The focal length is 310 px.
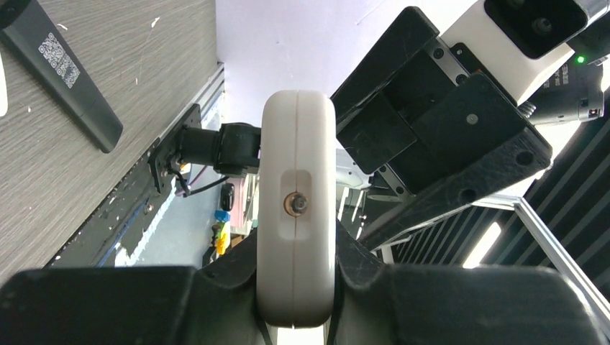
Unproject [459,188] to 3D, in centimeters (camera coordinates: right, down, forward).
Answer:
(8.1, 0.8, 16.3)

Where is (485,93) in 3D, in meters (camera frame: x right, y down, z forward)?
(0.092, -0.041, 0.158)

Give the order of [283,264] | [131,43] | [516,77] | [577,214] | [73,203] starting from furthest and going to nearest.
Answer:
[577,214], [131,43], [73,203], [516,77], [283,264]

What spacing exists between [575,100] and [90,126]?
0.384 m

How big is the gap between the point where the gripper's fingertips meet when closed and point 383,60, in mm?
94

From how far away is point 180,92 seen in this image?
515 mm

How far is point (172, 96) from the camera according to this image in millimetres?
487

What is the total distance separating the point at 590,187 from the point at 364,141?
238.2 cm

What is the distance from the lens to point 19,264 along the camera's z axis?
24.3 centimetres

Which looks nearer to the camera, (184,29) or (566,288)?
(566,288)

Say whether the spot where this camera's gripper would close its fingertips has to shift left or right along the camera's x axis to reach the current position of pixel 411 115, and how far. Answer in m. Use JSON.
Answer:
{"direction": "right", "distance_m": 0.067}

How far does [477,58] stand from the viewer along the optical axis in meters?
0.167

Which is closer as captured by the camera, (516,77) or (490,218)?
(516,77)

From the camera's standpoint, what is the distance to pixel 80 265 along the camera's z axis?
1.033 feet

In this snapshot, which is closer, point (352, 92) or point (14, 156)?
point (352, 92)

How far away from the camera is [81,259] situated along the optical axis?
12.43 inches

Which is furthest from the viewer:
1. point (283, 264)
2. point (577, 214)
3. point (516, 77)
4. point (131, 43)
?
point (577, 214)

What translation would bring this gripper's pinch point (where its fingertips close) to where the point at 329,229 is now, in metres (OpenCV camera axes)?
(0.009, -0.006, -0.079)

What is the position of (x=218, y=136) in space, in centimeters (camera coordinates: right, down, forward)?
(-14.5, -6.2, 52.2)

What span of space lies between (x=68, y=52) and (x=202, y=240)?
1.972 ft

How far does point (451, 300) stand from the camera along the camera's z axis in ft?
0.116

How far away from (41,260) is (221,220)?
24.52 inches

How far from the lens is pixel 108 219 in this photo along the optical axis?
14.08 inches

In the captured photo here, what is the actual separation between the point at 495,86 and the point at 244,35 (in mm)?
655

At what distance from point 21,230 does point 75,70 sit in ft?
0.442

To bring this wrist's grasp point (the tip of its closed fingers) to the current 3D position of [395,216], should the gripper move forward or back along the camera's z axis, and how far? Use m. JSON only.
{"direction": "forward", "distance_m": 0.021}

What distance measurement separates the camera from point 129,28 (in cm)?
34.7
